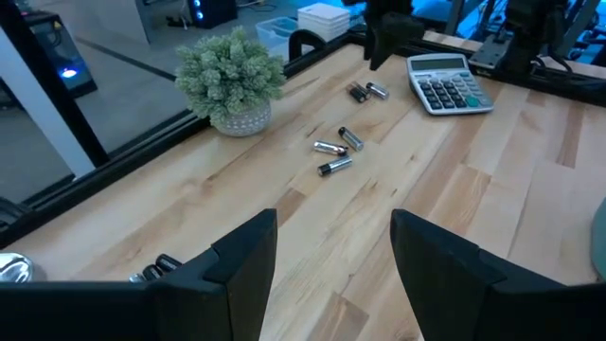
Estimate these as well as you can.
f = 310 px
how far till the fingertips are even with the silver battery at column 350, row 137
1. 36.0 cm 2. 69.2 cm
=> 1
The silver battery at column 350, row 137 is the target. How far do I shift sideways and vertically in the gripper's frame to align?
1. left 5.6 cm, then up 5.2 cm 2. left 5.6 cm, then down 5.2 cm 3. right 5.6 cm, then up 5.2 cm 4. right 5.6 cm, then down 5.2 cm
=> 4
